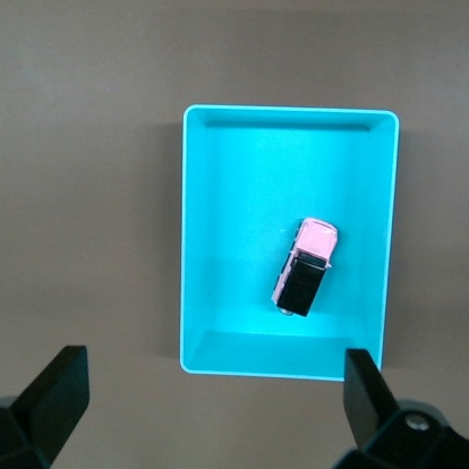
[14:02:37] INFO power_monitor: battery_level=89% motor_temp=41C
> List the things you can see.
A toy vehicle, a blue bin, a grey-brown surface and two black gripper fingers.
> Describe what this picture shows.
A pink and black toy vehicle lies in a bright blue rectangular bin on a grey-brown surface, with two black gripper fingers at the bottom of the view.
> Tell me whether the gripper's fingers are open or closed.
The gripper's fingers are open, spread wide apart.
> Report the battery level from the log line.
89%
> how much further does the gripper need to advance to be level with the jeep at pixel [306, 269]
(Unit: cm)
39.2
